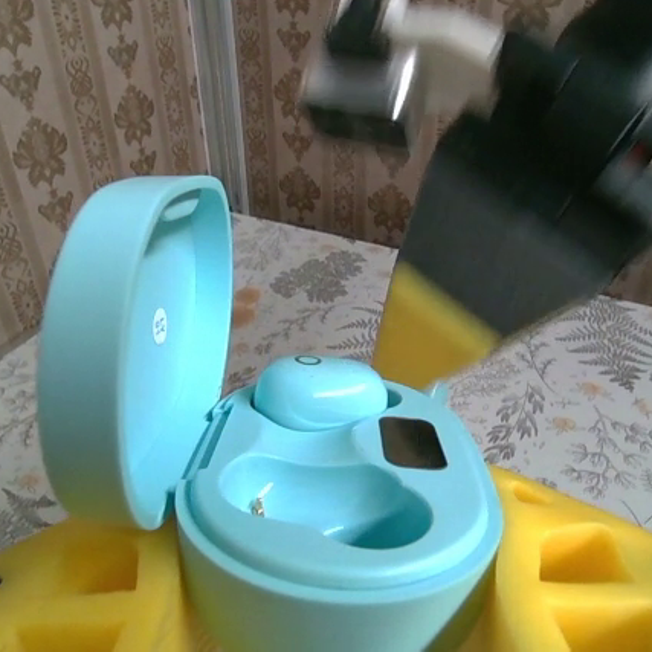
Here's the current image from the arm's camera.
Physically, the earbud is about 2.0 cm in length.
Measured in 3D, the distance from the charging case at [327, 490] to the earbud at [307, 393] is 1.7 cm.
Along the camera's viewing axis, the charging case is 7.2 cm out.
